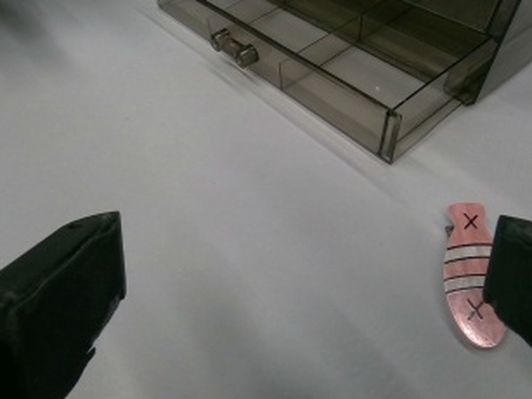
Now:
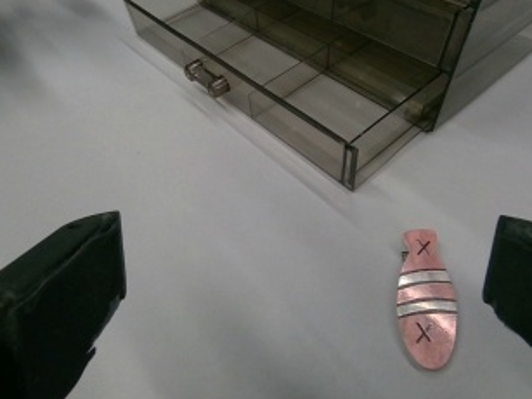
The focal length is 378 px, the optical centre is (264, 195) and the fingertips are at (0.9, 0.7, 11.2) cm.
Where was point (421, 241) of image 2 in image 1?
[468, 215]
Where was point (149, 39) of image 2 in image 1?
[172, 11]
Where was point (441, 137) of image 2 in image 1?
[482, 111]
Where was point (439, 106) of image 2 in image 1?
[483, 76]
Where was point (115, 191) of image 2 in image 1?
[137, 164]
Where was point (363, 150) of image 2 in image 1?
[405, 118]
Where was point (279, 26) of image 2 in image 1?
out of view
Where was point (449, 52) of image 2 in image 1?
[500, 15]
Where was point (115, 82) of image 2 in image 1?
[137, 54]
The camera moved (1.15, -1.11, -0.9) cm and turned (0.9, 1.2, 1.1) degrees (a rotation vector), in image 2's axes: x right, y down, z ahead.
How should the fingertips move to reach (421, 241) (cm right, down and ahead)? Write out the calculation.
In image 1: (468, 215)
Lens distortion: small
Without the rotation = (468, 215) rotated by (-0.9, -1.2, -1.1) degrees = (458, 217)
Parallax in x = 458 - 421 = 37 px
Pixels from centre = 458 - 264 = 194 px
Depth = (focal length · move right - pixels from centre · move ahead) / parallax = (378 · 1.15 - 194 · (-0.9)) / 37 = (434.7 - (-174.6)) / 37 = 609.3 / 37 = 16.5 cm
Right of the camera = (x - centre x) · depth / focal length = (421 - 264) · 16.5 / 378 = 6.9 cm
Down from the camera = (y - centre y) · depth / focal length = (241 - 195) · 16.5 / 378 = 2.0 cm
Offset = (right, down, depth) - fingertips = (6.9, 2.0, 16.5) - (0.9, 0.7, 11.2) = (6.0, 1.3, 5.3) cm
Between the fingers? no
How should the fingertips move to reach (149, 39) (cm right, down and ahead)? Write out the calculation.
In image 1: (172, 11)
Lens distortion: small
Without the rotation = (172, 11) rotated by (-0.9, -1.2, -1.1) degrees = (161, 19)
Parallax in y = 19 - 39 = -20 px
Pixels from centre = 19 - 195 = -176 px
Depth = (focal length · move down - pixels from centre · move ahead) / parallax = (378 · (-1.11) - (-176) · (-0.9)) / (-20) = (-419.58 - 158.4) / (-20) = -577.98 / (-20) = 28.9 cm
Right of the camera ≈ -8.8 cm
Down from the camera ≈ -12.1 cm
Offset = (right, down, depth) - fingertips = (-8.8, -12.1, 28.9) - (0.9, 0.7, 11.2) = (-9.7, -12.8, 17.7) cm
Between the fingers? no
